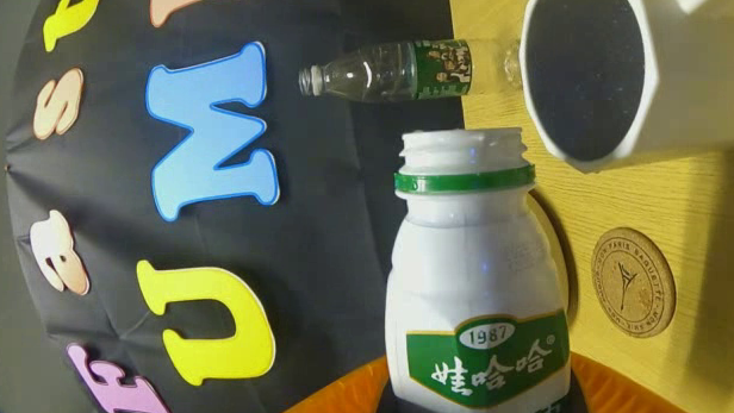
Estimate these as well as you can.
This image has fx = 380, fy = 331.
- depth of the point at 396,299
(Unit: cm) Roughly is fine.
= 10
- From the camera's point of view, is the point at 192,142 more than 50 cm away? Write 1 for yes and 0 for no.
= 1
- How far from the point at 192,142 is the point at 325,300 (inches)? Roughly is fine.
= 17
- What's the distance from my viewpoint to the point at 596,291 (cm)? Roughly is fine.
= 28
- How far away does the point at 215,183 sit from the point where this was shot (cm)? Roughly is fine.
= 69
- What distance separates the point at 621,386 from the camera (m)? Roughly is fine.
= 0.09
